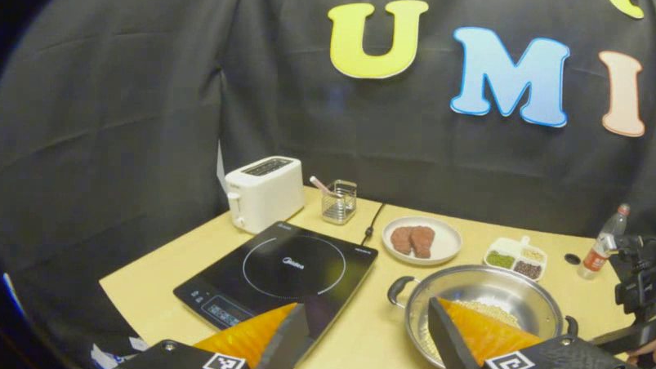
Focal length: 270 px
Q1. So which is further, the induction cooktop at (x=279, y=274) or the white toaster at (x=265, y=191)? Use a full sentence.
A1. Between the induction cooktop at (x=279, y=274) and the white toaster at (x=265, y=191), the greater distance from the camera belongs to the white toaster.

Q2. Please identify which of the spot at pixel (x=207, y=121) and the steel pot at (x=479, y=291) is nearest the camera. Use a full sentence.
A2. From the camera's viewpoint, the closer of the spot at pixel (x=207, y=121) and the steel pot at (x=479, y=291) is the steel pot at (x=479, y=291).

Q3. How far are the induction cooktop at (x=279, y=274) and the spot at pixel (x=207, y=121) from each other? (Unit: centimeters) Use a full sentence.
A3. Measured in 3D, the distance from the induction cooktop at (x=279, y=274) to the spot at pixel (x=207, y=121) is 83.5 centimeters.

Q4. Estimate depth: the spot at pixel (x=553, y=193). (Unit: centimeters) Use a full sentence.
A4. The spot at pixel (x=553, y=193) sits 58.6 centimeters from the camera.

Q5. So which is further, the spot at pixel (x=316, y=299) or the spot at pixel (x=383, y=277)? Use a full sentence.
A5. Between the spot at pixel (x=316, y=299) and the spot at pixel (x=383, y=277), the greater distance from the camera belongs to the spot at pixel (x=383, y=277).

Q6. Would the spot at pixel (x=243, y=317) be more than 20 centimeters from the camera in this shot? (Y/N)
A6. Y

